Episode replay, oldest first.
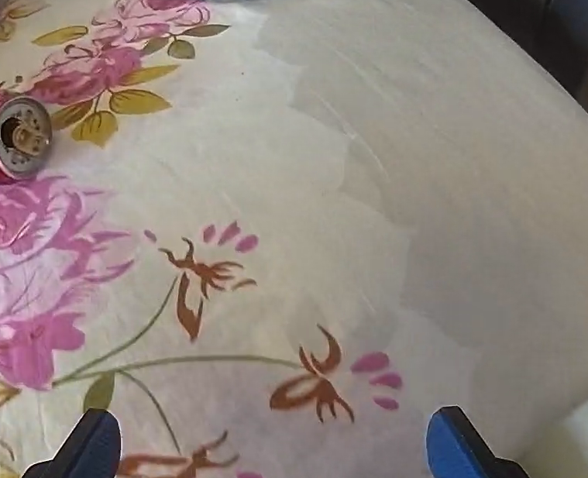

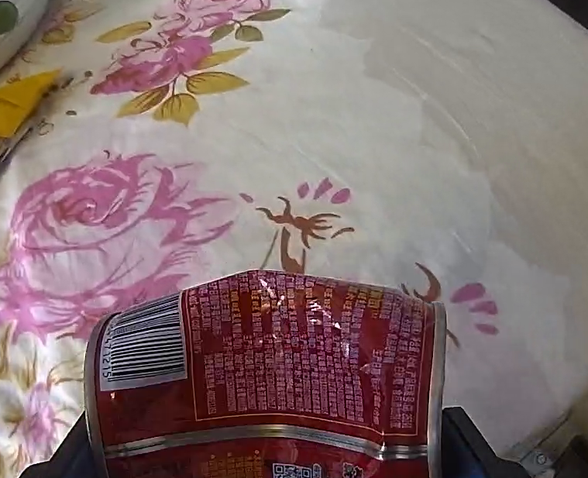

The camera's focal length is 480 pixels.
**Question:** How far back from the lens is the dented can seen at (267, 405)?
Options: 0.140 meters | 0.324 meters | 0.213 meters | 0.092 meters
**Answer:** 0.092 meters

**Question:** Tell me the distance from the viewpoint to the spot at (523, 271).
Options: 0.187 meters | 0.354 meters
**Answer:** 0.187 meters

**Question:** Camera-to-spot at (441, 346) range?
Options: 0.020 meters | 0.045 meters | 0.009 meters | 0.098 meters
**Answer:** 0.098 meters

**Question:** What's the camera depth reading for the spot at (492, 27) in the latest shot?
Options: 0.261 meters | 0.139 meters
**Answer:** 0.261 meters

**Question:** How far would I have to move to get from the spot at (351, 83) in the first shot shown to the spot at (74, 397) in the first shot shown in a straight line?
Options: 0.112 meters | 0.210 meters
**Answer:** 0.210 meters

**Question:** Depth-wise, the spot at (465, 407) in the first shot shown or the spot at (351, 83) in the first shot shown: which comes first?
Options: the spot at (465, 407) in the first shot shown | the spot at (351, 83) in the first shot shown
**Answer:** the spot at (465, 407) in the first shot shown

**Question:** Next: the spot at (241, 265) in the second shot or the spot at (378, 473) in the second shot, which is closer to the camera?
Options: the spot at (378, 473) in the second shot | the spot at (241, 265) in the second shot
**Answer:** the spot at (378, 473) in the second shot

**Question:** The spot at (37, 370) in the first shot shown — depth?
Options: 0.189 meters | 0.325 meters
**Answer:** 0.189 meters

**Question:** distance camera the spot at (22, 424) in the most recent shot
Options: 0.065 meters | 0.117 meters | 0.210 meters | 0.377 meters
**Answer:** 0.210 meters

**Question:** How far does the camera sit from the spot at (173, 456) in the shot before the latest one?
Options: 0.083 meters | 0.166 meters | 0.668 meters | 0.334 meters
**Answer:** 0.166 meters

